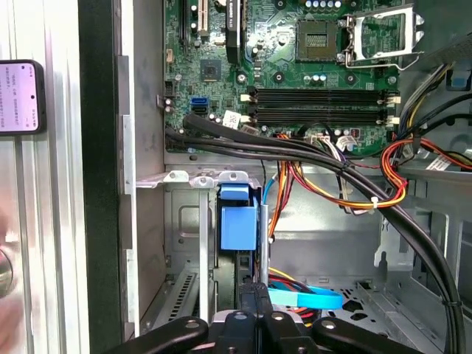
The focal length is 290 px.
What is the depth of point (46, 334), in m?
0.350
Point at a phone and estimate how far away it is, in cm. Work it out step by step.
Pixel: (23, 96)
Edges: (23, 60), (23, 134)
Span in pixels = 134 - 60 = 74 px
Actual span ≈ 8.0 cm
Depth = focal length * actual span / span in pixels = 290 * 8.0 / 74 = 31.4 cm
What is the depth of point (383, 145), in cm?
31.0
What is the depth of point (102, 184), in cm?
15.8
